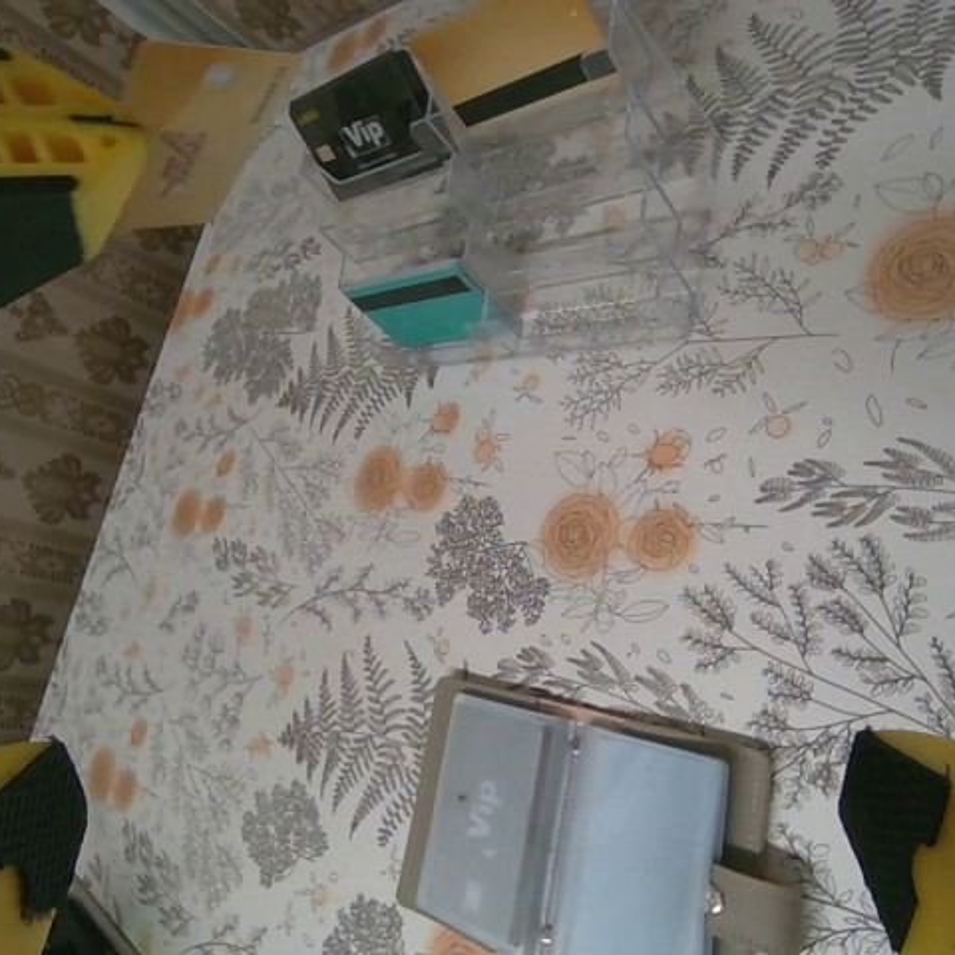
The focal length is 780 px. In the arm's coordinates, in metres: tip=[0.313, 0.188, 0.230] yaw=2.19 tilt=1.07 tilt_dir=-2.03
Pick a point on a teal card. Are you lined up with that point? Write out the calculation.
Teal card: at (422, 301)
Going straight down, the gripper lands at: (913, 809)
Offset right in the picture: about -0.163 m
Offset up in the picture: about 0.254 m
Picture right, in the arm's axes = (cos(yaw), sin(yaw)) = (cos(2.19), sin(2.19)) = (-0.580, 0.814)
Picture up, in the arm's axes = (-sin(yaw), cos(yaw)) = (-0.814, -0.580)
Move = offset right * picture right + offset up * picture up = -0.163 * (-0.580, 0.814) + 0.254 * (-0.814, -0.580) = (-0.112, -0.280) m
Target = tip + move = (0.313, 0.188) + (-0.112, -0.280) = (0.201, -0.092) m
Distance to move = sqrt((-0.112)^2 + (-0.280)^2) = 0.302 m
Lined up (within 0.02 m)? 0.302 >= 0.02, so no
